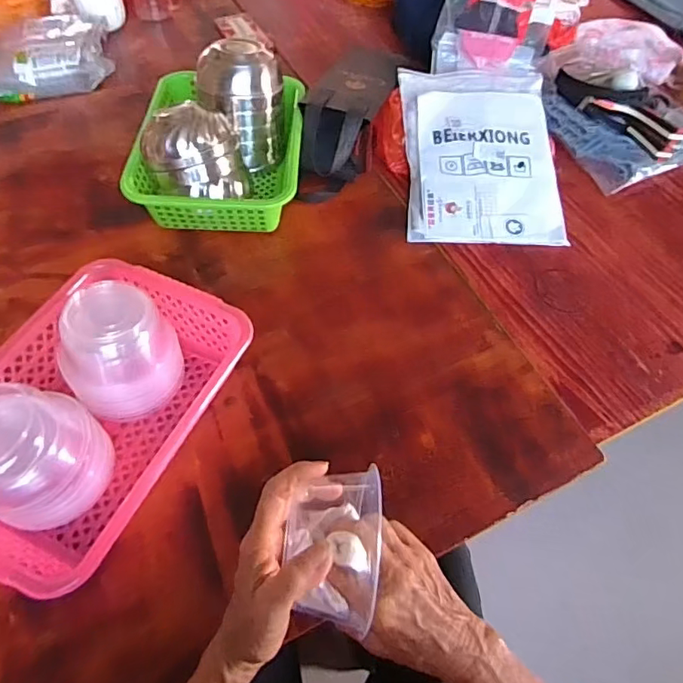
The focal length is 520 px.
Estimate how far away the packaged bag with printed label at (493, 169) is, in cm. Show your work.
Edges: (483, 71), (483, 244)
True size ~ 26.0 cm
Size in pixels = 244 - 71 = 173 px
Depth = focal length * true size / size in pixels = 520 * 26.0 / 173 = 78.2 cm
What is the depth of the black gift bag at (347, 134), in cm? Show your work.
Edges: (366, 48), (306, 202)
True size ~ 25.0 cm
Size in pixels = sqrt((366 - 306)**2 + (202 - 48)**2) = 165 px
Depth = focal length * true size / size in pixels = 520 * 25.0 / 165 = 78.8 cm
